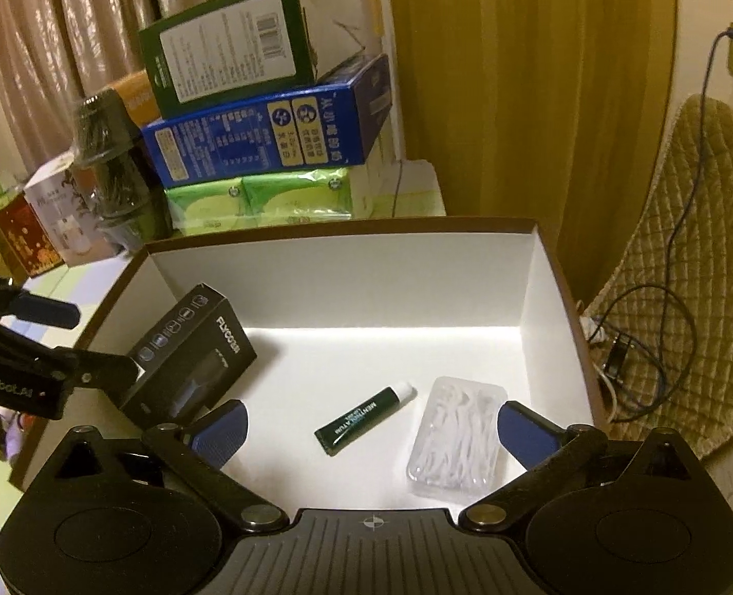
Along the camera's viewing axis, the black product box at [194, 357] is 27.9 cm out.
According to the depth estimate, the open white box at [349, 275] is 30.6 cm from the camera.
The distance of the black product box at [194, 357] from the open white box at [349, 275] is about 14.0 cm.
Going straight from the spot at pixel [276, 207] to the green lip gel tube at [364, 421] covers 26.7 cm.
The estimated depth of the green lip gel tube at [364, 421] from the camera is 27.5 cm.
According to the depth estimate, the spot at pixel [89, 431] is 7.2 cm from the camera.
